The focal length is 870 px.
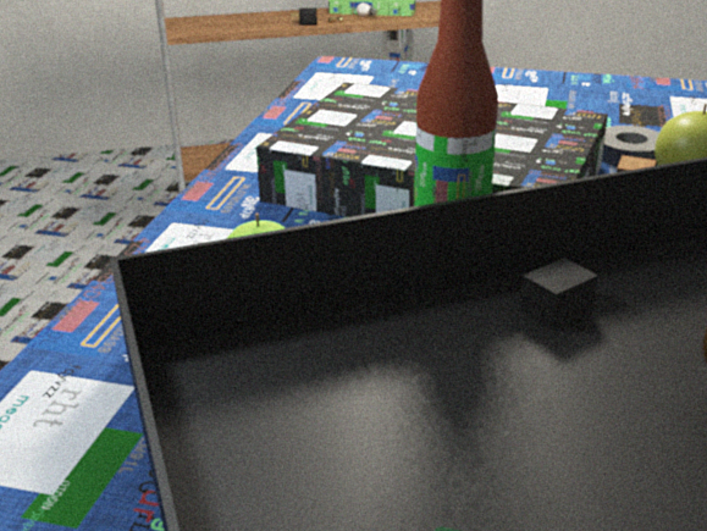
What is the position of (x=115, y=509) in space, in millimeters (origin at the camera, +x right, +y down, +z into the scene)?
(-129, 132, 472)

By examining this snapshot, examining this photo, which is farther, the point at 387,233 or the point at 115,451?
the point at 387,233

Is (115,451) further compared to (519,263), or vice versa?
(519,263)

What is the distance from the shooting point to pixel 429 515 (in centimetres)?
46.0

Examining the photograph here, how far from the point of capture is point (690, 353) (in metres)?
0.58

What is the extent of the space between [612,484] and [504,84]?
0.70m

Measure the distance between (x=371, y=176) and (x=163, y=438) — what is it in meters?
0.32

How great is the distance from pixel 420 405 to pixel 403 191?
248 mm

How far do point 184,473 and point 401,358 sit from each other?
16.6cm

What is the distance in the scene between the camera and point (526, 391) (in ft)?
1.80

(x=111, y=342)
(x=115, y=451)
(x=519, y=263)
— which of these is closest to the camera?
(x=115, y=451)

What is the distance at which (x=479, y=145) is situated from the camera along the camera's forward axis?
24.80 inches

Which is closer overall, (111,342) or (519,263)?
(111,342)

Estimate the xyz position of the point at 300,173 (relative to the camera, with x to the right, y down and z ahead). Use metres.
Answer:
(-0.046, -0.081, 0.769)

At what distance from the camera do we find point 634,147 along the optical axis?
855 mm

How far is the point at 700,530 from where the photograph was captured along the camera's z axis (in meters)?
0.45

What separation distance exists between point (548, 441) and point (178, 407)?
0.742 feet

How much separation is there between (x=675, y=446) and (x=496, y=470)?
0.11m

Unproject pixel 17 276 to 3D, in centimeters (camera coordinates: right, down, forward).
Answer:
(-88.2, 2.9, 229.6)

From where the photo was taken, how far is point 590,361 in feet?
1.89

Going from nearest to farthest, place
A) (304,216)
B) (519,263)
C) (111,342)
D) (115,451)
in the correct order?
(115,451)
(111,342)
(519,263)
(304,216)

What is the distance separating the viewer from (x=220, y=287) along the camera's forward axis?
0.59 metres

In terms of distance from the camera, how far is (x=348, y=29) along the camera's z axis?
193.7 cm
